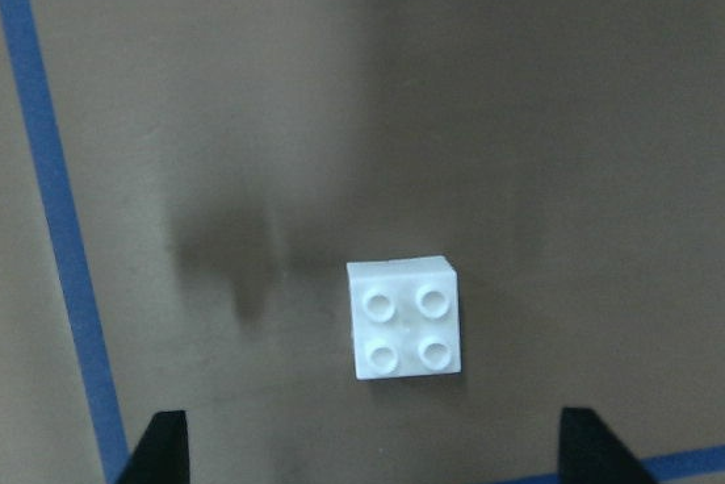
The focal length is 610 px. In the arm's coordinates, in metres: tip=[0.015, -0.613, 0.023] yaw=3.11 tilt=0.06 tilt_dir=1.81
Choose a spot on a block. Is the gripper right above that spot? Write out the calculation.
Block: at (406, 317)
Spot straight below the gripper: (371, 387)
Offset right in the image ≈ 0.010 m
Offset up in the image ≈ 0.021 m
Image right, in the arm's axes = (cos(yaw), sin(yaw)) = (cos(3.11), sin(3.11)) = (-1.000, 0.032)
Image up, in the arm's axes = (-sin(yaw), cos(yaw)) = (-0.032, -1.000)
Move = offset right × image right + offset up × image up = 0.010 × (-1.000, 0.032) + 0.021 × (-0.032, -1.000) = (-0.011, -0.021) m
Goal = tip + move = (0.015, -0.613) + (-0.011, -0.021) = (0.004, -0.634) m
Length of the move = √((-0.011)² + (-0.021)²) = 0.024 m
Lined up (within 0.02 m)? 0.024 ≥ 0.02, so no
